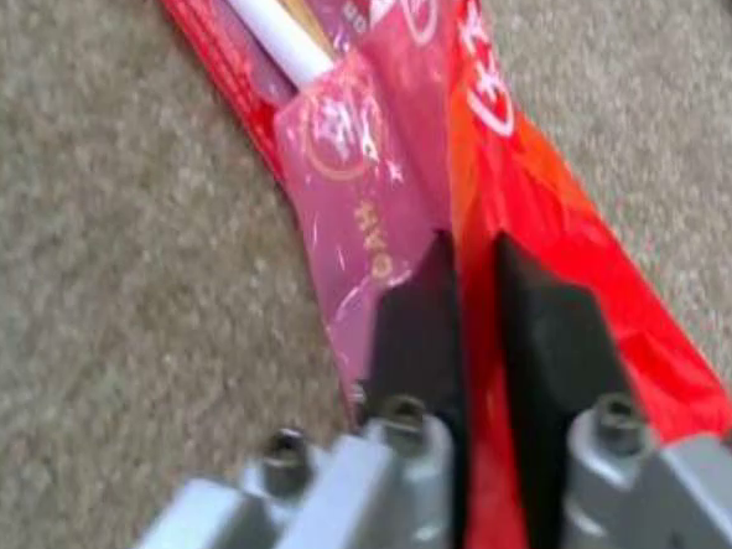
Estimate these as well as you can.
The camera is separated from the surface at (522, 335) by 10.5 cm.
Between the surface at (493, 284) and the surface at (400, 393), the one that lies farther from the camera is the surface at (493, 284).
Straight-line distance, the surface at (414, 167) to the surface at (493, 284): 3.0 cm.
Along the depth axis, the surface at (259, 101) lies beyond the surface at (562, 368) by 5.9 cm.
